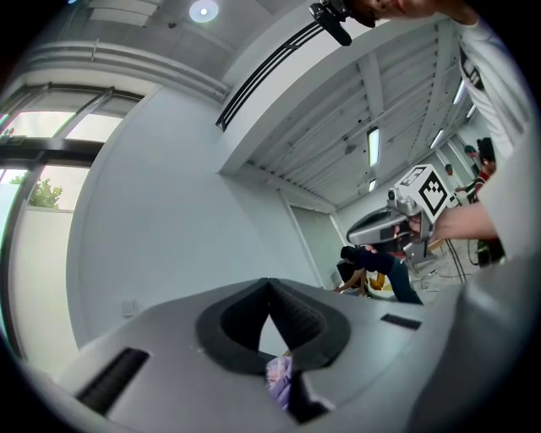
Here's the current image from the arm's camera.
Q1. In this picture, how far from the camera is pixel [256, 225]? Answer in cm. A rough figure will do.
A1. 134 cm from the camera.

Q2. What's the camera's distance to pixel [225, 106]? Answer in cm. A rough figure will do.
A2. Around 199 cm.

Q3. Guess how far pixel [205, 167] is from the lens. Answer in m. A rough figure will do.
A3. 1.20 m from the camera.

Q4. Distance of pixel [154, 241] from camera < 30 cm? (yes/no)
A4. No.

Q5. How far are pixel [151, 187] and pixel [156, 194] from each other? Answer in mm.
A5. Just about 71 mm.

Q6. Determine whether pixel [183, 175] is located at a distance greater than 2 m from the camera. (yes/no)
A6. No.

